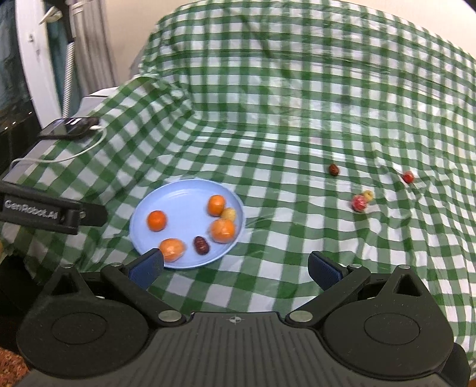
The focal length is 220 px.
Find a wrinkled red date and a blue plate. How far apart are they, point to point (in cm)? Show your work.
Wrinkled red date: pixel (200, 245), depth ≈ 34.0 cm
Blue plate: pixel (182, 199), depth ≈ 43.0 cm
Gap across the image ≈ 8.7 cm
Depth gap = 43.0 - 34.0 = 9.0 cm
Distance = √(gap across the image² + depth gap²) = √(8.7² + 9.0²) = 12.5 cm
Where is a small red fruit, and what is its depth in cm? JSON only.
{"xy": [407, 176], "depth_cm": 44.3}
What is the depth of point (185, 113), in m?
0.632
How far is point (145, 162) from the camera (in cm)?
49.0
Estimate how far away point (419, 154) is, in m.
0.477
